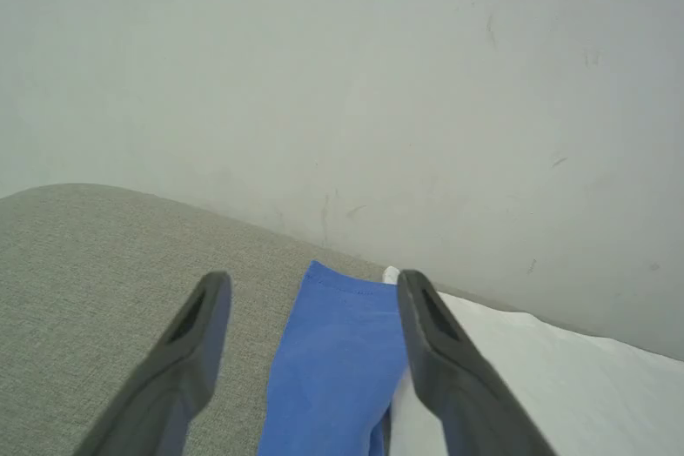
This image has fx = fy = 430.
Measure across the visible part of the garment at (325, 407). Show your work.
Actual size ≈ 6.1 cm
Opposite edges: (267, 402), (383, 413)
Size in pixels = √((383 − 267)² + (413 − 402)²) = 117 px
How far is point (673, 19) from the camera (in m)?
0.363
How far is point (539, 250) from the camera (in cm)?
48.8
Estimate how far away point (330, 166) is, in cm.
48.9
